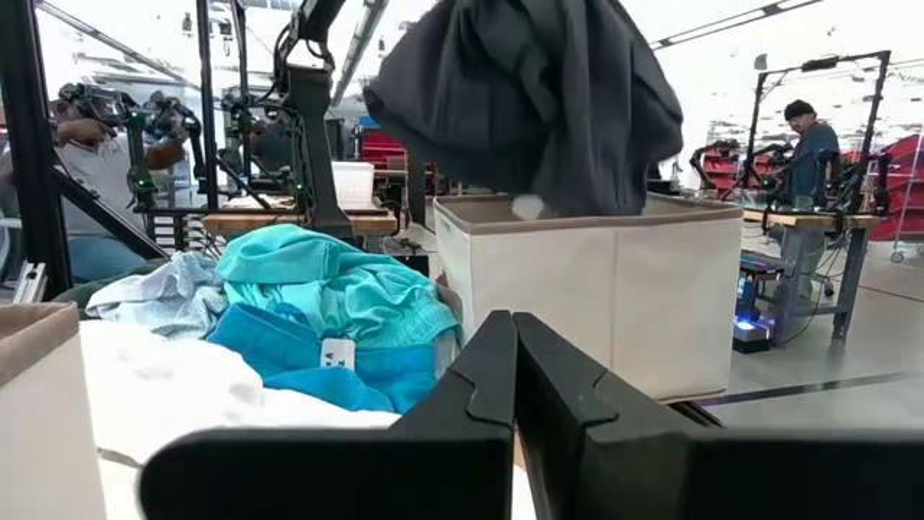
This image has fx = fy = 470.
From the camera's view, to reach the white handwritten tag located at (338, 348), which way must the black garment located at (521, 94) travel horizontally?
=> left
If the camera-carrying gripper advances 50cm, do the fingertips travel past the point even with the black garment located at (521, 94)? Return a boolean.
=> True
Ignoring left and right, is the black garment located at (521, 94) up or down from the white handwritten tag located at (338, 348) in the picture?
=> up
